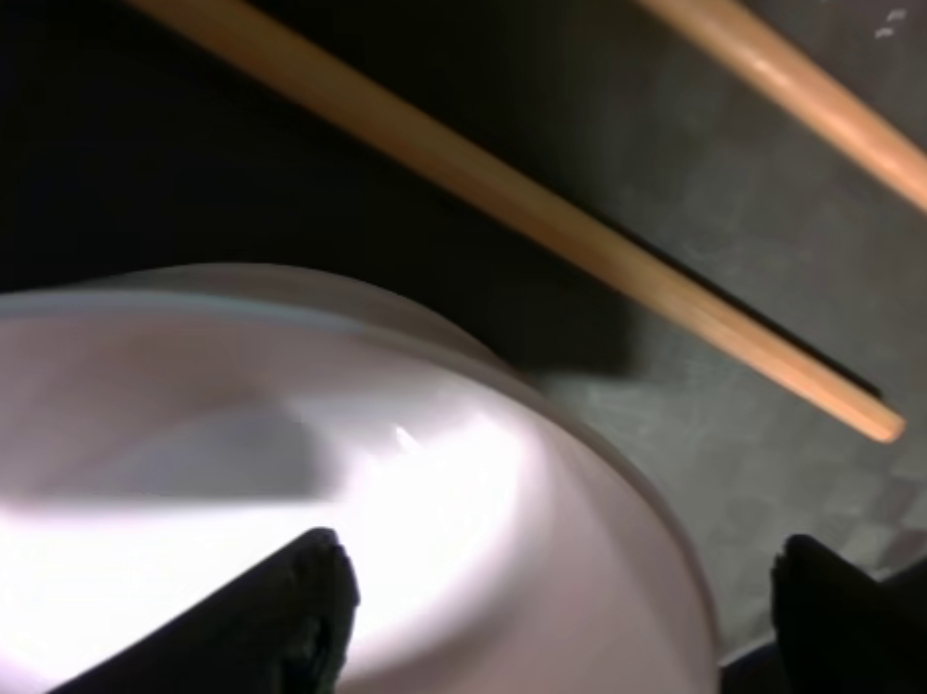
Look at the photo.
For alignment with the white bowl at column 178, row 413, how much vertical motion in the tool frame does the gripper need?
A: down by 2.0 cm
B: up by 2.0 cm
=> B
Distance from the jaw tips to the white bowl along the approach axis? (Unit: centimetres)
=> 0.9 cm.
how far left or right do the fingers have to go to be in line with the white bowl
A: right by 5.6 cm
B: left by 5.6 cm
=> B
